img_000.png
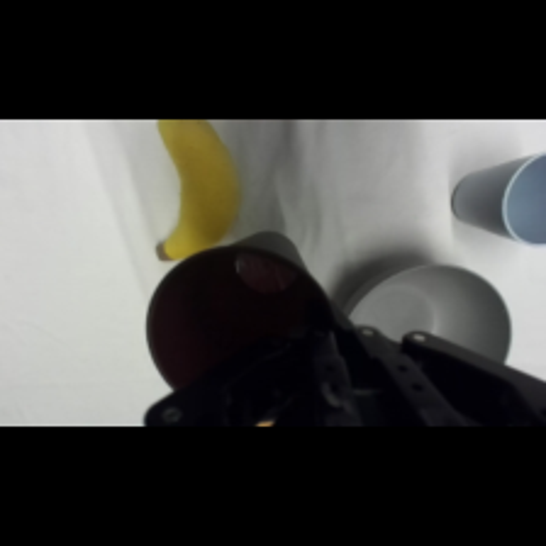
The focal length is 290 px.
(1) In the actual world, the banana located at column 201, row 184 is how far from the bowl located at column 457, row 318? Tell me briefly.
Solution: ~31.2 cm
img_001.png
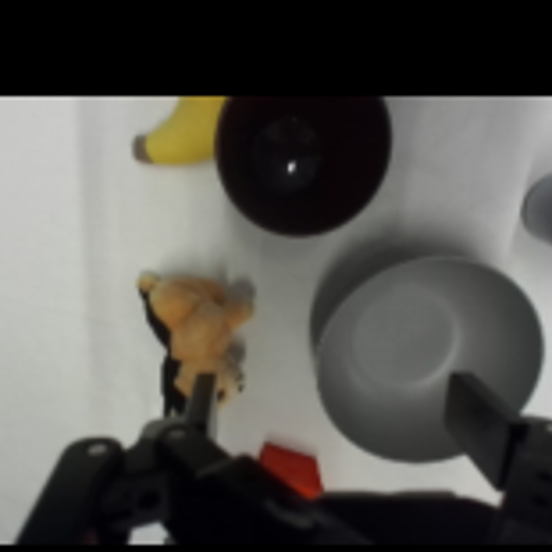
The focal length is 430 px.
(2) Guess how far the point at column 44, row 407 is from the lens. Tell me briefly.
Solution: Roughly 40.9 cm.
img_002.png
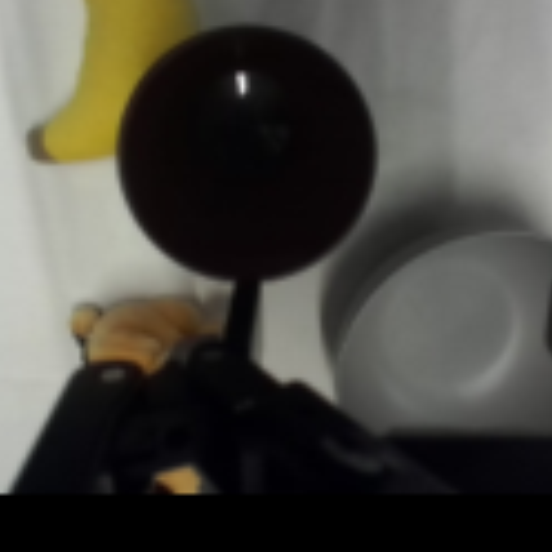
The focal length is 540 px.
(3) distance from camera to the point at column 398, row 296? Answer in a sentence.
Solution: It's 35.4 cm away.
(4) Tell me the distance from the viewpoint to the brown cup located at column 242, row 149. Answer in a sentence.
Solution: The camera is 30.2 cm from the brown cup located at column 242, row 149.
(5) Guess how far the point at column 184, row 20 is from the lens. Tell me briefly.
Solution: Estimated at 26.7 cm.
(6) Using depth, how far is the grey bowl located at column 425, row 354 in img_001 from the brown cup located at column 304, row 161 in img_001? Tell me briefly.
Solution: Approximately 20.4 cm.
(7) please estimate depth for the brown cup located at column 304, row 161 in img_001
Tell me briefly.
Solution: About 36.6 cm from the camera.
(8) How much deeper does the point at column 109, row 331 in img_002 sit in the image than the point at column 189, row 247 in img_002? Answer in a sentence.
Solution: My estimate is 9.5 cm.
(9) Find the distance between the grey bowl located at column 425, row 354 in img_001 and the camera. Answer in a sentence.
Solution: The camera is 40.0 cm from the grey bowl located at column 425, row 354 in img_001.
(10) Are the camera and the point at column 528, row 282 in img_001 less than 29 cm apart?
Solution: No.
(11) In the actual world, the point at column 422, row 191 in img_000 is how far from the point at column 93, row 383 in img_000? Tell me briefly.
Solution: ~44.3 cm
